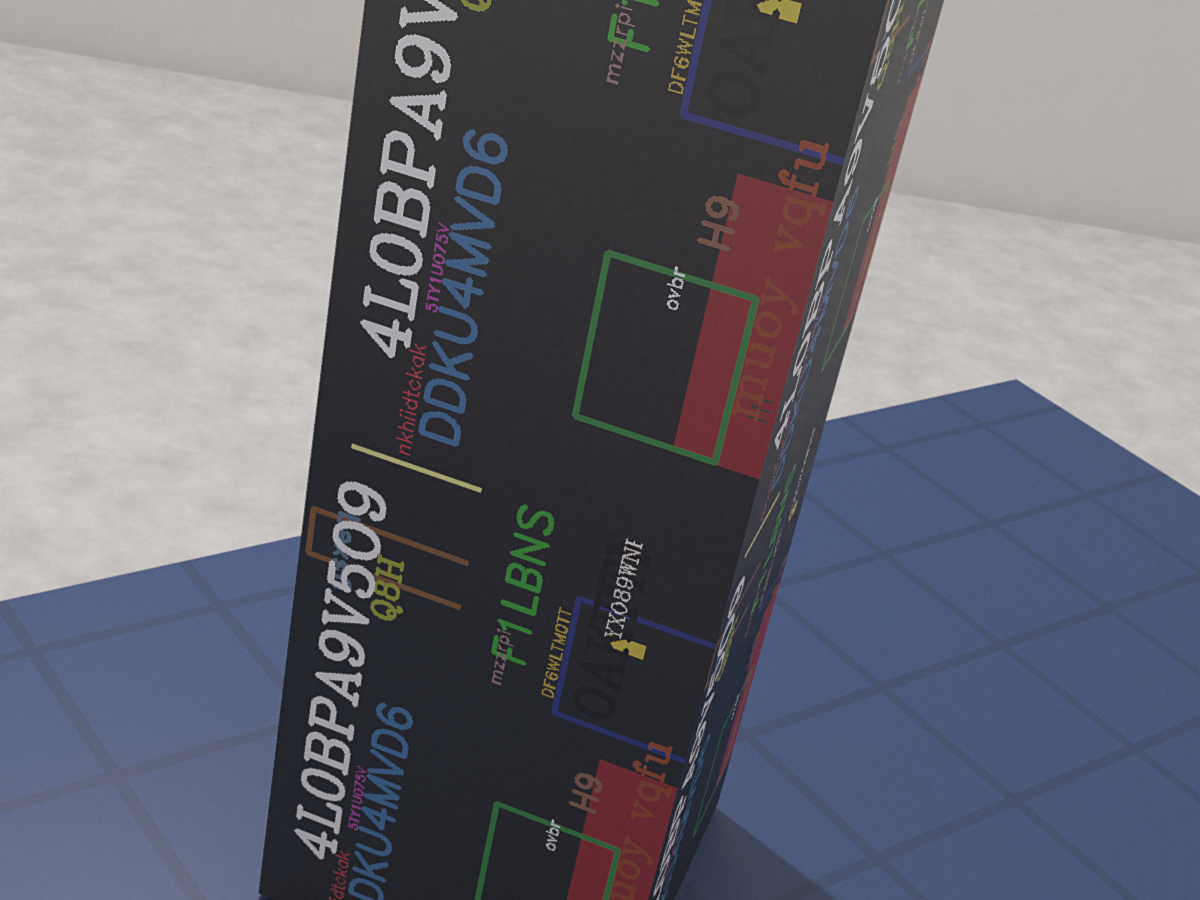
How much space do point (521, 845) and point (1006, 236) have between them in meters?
2.885

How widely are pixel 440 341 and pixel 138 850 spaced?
126 millimetres

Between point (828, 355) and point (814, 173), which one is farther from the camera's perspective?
point (828, 355)

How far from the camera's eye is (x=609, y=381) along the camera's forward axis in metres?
0.250

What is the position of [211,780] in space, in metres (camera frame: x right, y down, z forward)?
(-0.075, 0.063, 0.342)

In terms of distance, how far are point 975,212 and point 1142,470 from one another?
268.2cm

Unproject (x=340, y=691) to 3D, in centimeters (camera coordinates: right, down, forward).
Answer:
(-4.2, 4.0, 29.1)

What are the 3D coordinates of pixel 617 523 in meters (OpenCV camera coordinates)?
(0.003, 0.011, 0.260)

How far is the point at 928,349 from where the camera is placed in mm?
2587

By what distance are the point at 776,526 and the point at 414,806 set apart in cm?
7.6

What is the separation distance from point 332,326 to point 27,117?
264.2 cm

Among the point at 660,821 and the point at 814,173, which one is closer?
the point at 814,173

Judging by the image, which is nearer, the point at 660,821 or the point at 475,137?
the point at 475,137

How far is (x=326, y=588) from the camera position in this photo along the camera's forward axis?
283 mm

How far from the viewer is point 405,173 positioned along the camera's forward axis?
9.72 inches

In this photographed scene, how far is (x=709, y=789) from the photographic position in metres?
0.332

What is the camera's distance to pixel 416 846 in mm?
300

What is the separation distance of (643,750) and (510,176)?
0.092m

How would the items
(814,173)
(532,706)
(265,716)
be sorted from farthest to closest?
(265,716) → (532,706) → (814,173)

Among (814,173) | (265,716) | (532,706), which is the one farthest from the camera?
(265,716)

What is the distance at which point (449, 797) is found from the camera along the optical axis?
11.53 inches

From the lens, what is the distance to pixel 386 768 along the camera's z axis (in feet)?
0.967

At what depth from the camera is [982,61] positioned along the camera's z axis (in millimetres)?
3026
